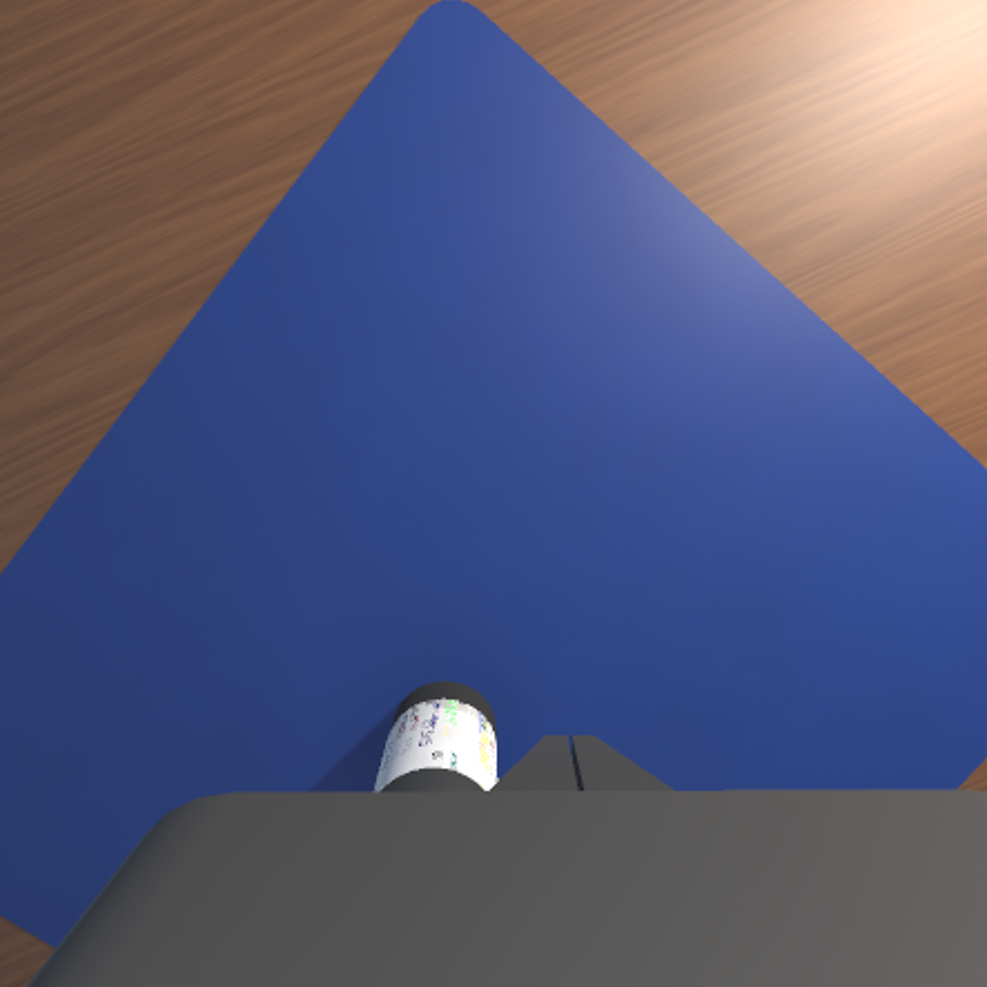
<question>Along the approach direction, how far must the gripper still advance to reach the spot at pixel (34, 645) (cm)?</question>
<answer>12.4 cm</answer>
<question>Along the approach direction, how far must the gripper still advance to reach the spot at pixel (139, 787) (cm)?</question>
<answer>12.6 cm</answer>
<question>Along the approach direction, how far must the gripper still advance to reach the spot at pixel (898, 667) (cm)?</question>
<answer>14.3 cm</answer>
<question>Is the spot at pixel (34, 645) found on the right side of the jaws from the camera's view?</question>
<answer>No</answer>
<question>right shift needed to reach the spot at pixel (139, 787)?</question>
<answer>No</answer>
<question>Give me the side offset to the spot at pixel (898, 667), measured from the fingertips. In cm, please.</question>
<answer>16.1 cm right</answer>
